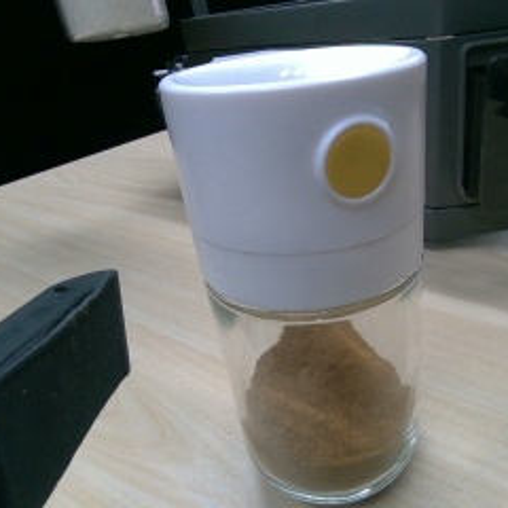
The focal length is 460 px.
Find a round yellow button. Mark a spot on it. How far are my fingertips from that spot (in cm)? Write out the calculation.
Where the fingertips would meet: at (338, 289), depth ≈ 11.2 cm
Round yellow button: at (356, 166), depth ≈ 8.9 cm
Forward = object depth - fingertip depth = 8.9 - 11.2 = -2.3 cm
Right of the fingertips ≈ 0.2 cm
Down from the fingertips ≈ -2.6 cm
Total distance = √(forward² + right² + down²) = √((-2.3)² + 0.2² + (-2.6)²) = 3.5 cm
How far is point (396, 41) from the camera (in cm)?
23.3
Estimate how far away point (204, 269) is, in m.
0.114
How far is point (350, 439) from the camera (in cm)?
12.8
